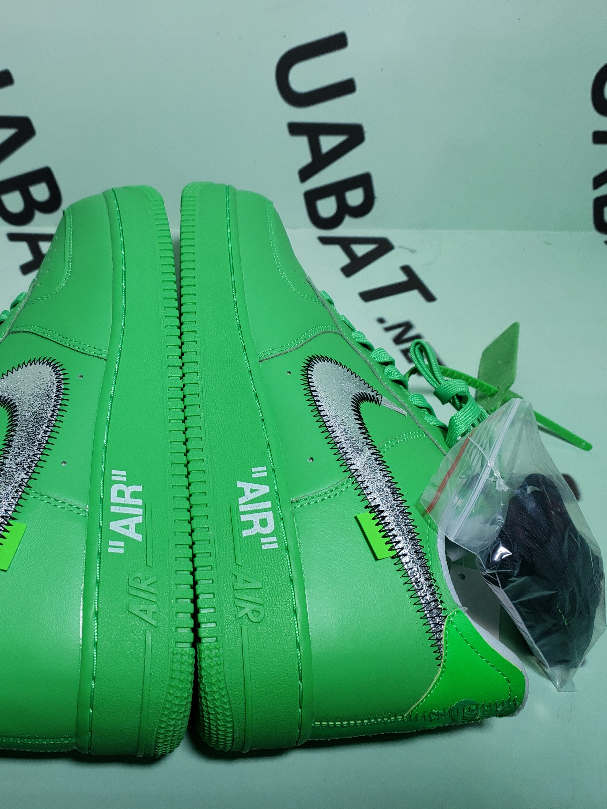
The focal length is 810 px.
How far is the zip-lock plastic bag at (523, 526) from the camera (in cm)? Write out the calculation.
Edge pixels: (462, 437), (604, 627)
Real span parallel to the image plane ≈ 10.6 cm
Span in the image = √((604 - 462)² + (627 - 437)²) = 237 px
Distance from the camera = focal length · real span / span in the image = 810 · 10.6 / 237 = 36.2 cm
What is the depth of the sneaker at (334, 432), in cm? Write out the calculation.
Edge pixels: (253, 191), (279, 746)
Real span parallel to the image plane ≈ 26.8 cm
Span in the image = √((279 - 253)² + (746 - 191)²) = 556 px
Distance from the camera = focal length · real span / span in the image = 810 · 26.8 / 556 = 39.0 cm
